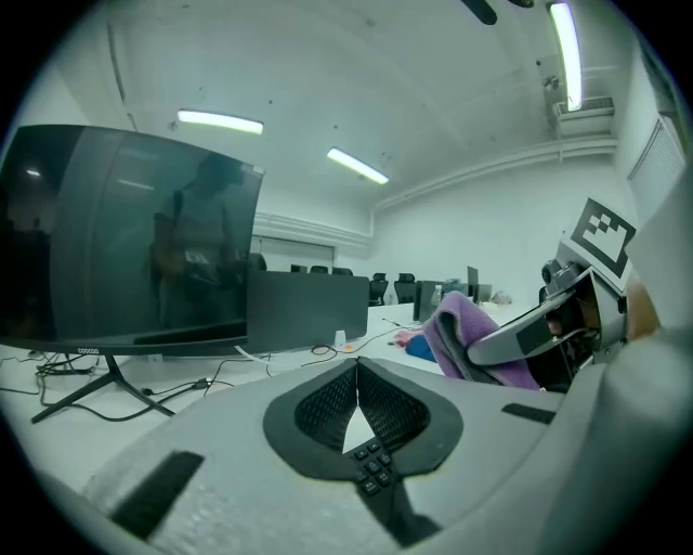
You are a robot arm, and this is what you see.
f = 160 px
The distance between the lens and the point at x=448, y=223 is two hundred sixty-two centimetres.
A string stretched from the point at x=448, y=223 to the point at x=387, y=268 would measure one hundred sixty centimetres.
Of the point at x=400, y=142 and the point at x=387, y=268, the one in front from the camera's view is the point at x=400, y=142.
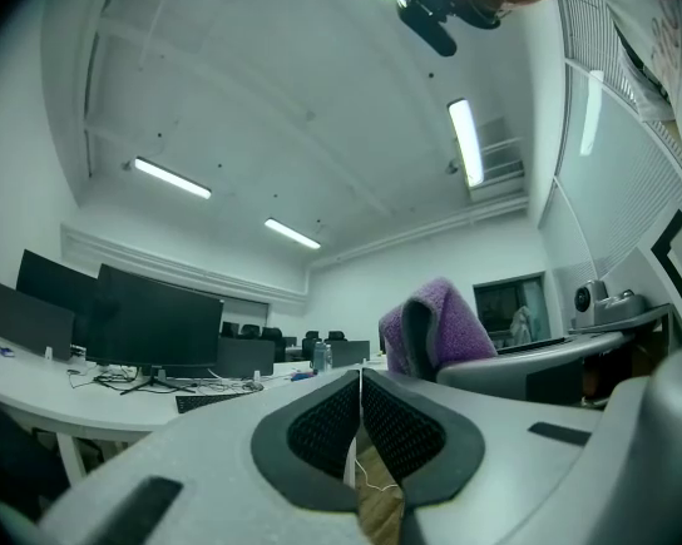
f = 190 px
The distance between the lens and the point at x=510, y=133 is one hundred seventy centimetres.
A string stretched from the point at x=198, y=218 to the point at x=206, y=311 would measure three hundred forty-nine centimetres.
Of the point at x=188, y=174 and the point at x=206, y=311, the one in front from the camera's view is the point at x=206, y=311.
